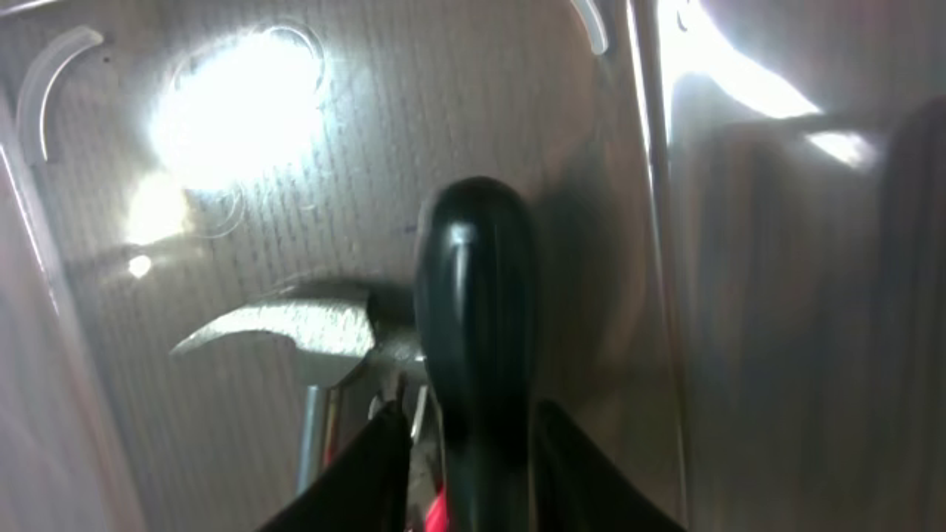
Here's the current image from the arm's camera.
fingertips—the dark tool handle at 475,288 distance in cm? Answer: Around 3.5 cm.
